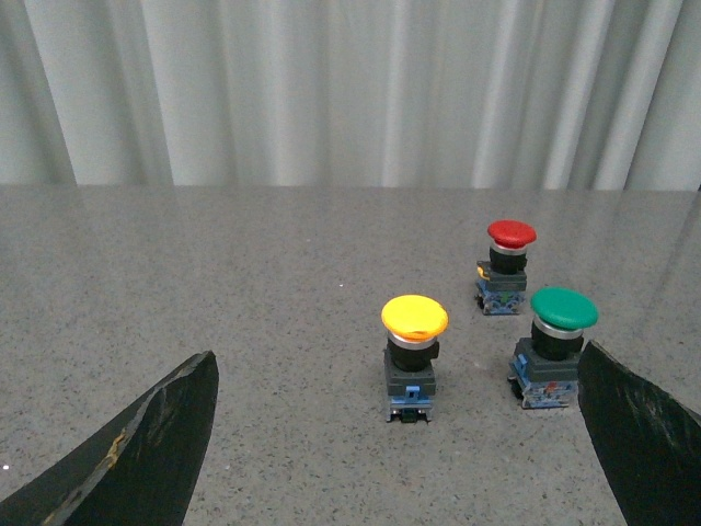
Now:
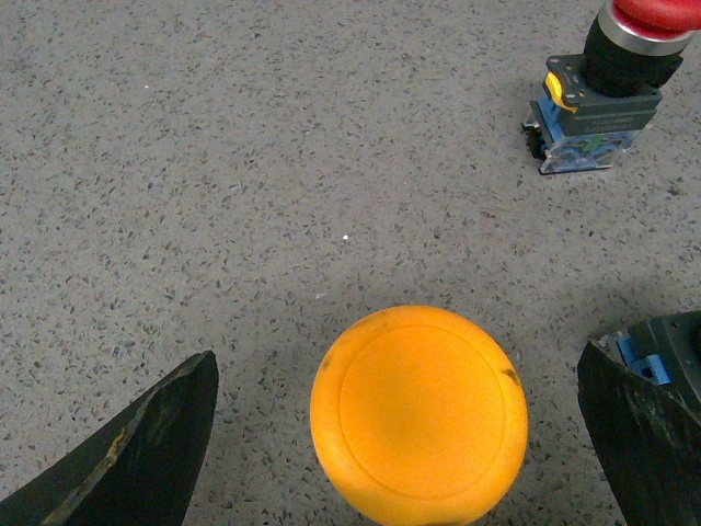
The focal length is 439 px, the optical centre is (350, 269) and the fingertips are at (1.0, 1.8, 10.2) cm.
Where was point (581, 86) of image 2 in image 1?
[491, 270]
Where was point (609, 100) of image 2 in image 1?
[503, 275]
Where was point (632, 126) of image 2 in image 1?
[518, 288]
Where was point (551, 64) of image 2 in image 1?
[479, 263]
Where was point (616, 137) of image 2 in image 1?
[514, 295]
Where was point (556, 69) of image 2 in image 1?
[481, 265]
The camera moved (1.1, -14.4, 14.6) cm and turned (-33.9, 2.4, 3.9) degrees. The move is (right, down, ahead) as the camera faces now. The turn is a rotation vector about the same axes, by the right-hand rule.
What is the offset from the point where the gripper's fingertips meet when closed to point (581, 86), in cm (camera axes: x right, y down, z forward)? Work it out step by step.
In image 1: (491, 270)
Lens distortion: small
With the camera's turn undone = (491, 270) rotated by (33.9, -2.4, -3.9) degrees = (487, -34)
Disparity in y = -34 - 86 = -120 px
Pixels from centre = -34 - 269 = -303 px
Depth = (focal length · move down - pixels from centre · move ahead) / disparity = (439 · (-14.4) - (-303) · 14.6) / (-120) = (-6321.6 - (-4423.8)) / (-120) = -1897.8 / (-120) = 15.8 cm
Right of the camera = (x - centre x) · depth / focal length = (581 - 350) · 15.8 / 439 = 8.3 cm
Down from the camera = (y - centre y) · depth / focal length = (86 - 269) · 15.8 / 439 = -6.6 cm
Offset = (right, down, depth) - fingertips = (8.3, -6.6, 15.8) - (1.0, 1.8, 10.2) = (7.3, -8.4, 5.6) cm
If I closed now, would that point be between the fingertips? no
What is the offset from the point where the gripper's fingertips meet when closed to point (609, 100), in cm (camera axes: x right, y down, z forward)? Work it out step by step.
In image 1: (503, 275)
Lens distortion: small
With the camera's turn undone = (503, 275) rotated by (33.9, -2.4, -3.9) degrees = (500, -28)
Disparity in y = -28 - 100 = -128 px
Pixels from centre = -28 - 269 = -297 px
Depth = (focal length · move down - pixels from centre · move ahead) / disparity = (439 · (-14.4) - (-297) · 14.6) / (-128) = (-6321.6 - (-4336.2)) / (-128) = -1985.4 / (-128) = 15.5 cm
Right of the camera ≈ 9.3 cm
Down from the camera ≈ -6.1 cm
Offset = (right, down, depth) - fingertips = (9.3, -6.1, 15.5) - (1.0, 1.8, 10.2) = (8.3, -7.9, 5.3) cm
If I closed now, would that point be between the fingertips? no
